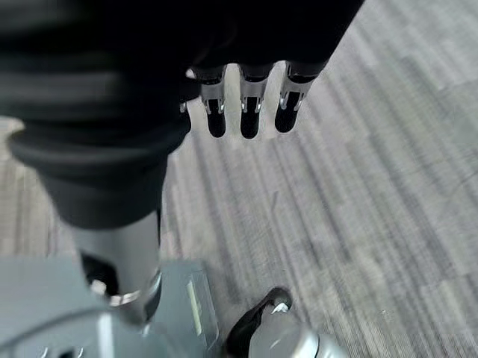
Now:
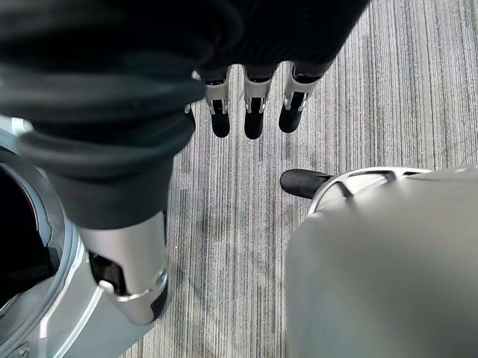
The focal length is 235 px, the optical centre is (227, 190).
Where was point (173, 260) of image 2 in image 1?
out of view
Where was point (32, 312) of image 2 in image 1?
out of view
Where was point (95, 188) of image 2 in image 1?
on the gripper
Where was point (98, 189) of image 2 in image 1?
on the gripper
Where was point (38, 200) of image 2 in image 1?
out of view
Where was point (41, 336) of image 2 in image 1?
out of view
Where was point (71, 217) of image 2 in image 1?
on the gripper
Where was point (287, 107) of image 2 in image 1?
on the gripper
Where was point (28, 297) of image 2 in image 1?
out of view
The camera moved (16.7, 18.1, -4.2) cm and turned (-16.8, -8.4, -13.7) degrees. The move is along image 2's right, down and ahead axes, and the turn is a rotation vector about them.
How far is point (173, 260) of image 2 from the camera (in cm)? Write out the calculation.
In image 1: out of view, so can't triangulate
Depth ≈ 67.2 cm
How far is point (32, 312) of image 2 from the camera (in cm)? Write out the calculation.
In image 1: out of view, so can't triangulate
Depth ≈ 36.0 cm
